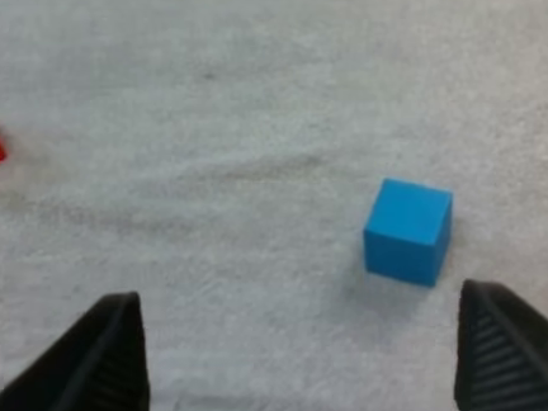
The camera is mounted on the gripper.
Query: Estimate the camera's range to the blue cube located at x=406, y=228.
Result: 422 millimeters
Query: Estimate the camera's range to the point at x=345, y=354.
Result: 419 millimeters
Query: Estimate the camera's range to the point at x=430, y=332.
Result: 421 millimeters
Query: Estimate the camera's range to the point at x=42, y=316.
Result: 461 millimeters
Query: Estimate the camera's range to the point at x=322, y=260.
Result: 460 millimeters
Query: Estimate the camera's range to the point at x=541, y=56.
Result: 551 millimeters
